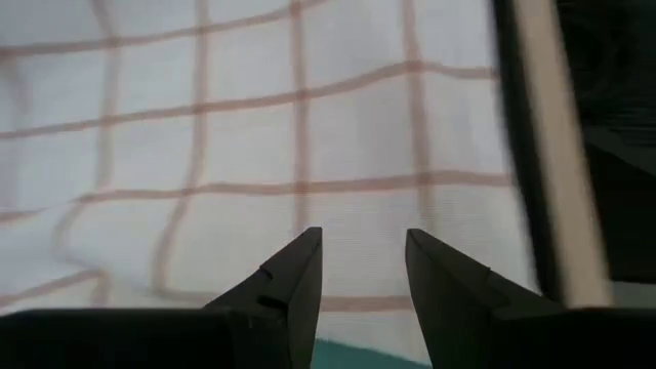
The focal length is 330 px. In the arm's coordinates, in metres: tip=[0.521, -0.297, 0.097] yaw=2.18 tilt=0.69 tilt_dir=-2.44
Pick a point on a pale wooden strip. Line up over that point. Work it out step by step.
Pale wooden strip: pixel (542, 154)
Going straight down, the gripper lands at: (360, 259)
Gap right in the image ≈ 0.090 m
Gap up in the image ≈ 0.048 m
Image right, in the arm's axes = (cos(yaw), sin(yaw)) = (cos(2.18), sin(2.18)) = (-0.572, 0.820)
Image up, in the arm's axes = (-sin(yaw), cos(yaw)) = (-0.820, -0.572)
Move = gap right × image right + gap up × image up = 0.090 × (-0.572, 0.820) + 0.048 × (-0.820, -0.572) = (-0.091, 0.046) m
Target = tip + move = (0.521, -0.297) + (-0.091, 0.046) = (0.430, -0.251) m
Length of the move = √((-0.091)² + 0.046²) = 0.102 m
Lined up already (within 0.02 m)? 0.102 ≥ 0.02, so no
